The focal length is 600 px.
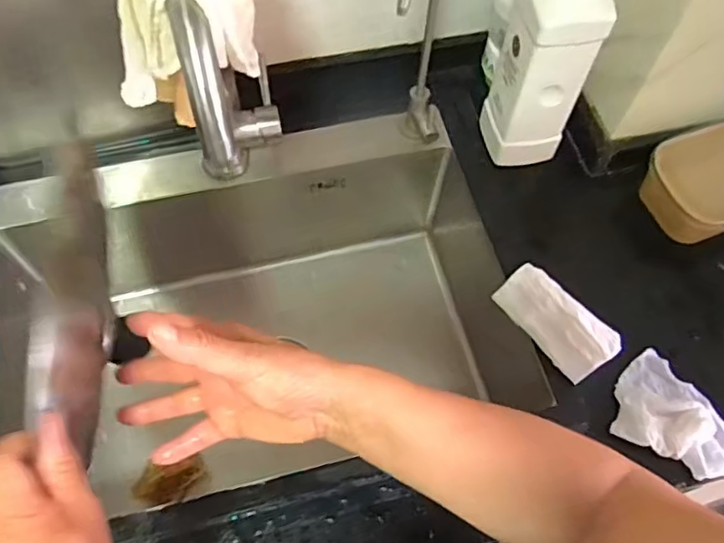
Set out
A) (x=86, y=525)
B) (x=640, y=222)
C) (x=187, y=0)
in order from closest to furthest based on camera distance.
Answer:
1. (x=86, y=525)
2. (x=187, y=0)
3. (x=640, y=222)

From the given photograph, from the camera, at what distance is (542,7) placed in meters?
0.581

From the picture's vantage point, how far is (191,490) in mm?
698

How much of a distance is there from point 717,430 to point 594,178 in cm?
31.2

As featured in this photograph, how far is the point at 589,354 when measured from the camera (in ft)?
1.925

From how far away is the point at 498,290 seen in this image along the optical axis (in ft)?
2.102

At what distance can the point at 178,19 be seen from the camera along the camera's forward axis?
1.246ft

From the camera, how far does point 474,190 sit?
724 millimetres

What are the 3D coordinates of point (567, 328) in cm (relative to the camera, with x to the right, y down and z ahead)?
(20.6, 5.9, 59.6)

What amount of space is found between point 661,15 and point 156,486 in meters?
0.732

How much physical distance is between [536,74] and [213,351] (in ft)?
1.531

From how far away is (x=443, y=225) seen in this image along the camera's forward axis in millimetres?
825

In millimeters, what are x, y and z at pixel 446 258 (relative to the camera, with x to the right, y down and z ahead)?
(118, -14, 838)

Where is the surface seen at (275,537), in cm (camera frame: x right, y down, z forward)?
(-7.9, 24.6, 52.8)

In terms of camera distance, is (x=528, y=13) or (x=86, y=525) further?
(x=528, y=13)

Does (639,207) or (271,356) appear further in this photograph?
(639,207)

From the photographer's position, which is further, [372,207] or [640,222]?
[372,207]

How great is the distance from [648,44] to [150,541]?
68.0 centimetres

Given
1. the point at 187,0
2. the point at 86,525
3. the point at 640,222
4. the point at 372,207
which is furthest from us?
the point at 372,207

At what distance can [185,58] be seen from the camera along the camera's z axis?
0.384m

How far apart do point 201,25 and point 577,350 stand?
0.441m

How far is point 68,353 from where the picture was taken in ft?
1.078

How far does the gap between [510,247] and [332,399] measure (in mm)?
405
